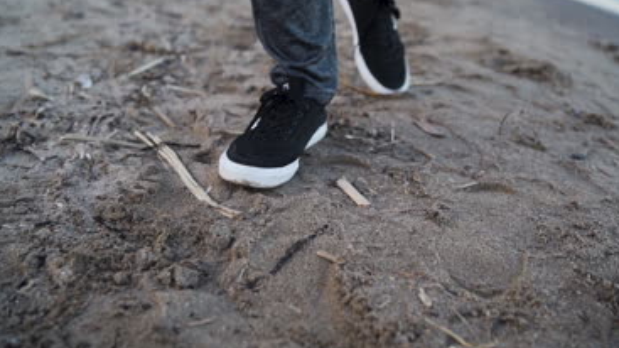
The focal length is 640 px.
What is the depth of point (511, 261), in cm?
85.0
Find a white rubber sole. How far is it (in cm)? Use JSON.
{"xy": [356, 44], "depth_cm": 119.8}
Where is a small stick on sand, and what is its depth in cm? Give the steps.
Pixel: (184, 173)
Edges: (135, 130), (238, 217)
Apparent span = sqrt((238 - 135)^2 + (217 - 130)^2) = 135 px
Actual span ≈ 20.8 cm
Depth = focal length * actual span / apparent span = 640 * 20.8 / 135 = 98.6 cm
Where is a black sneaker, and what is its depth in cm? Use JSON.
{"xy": [375, 38], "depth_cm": 117.9}
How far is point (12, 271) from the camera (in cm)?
78.4
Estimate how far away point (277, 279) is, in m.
0.801
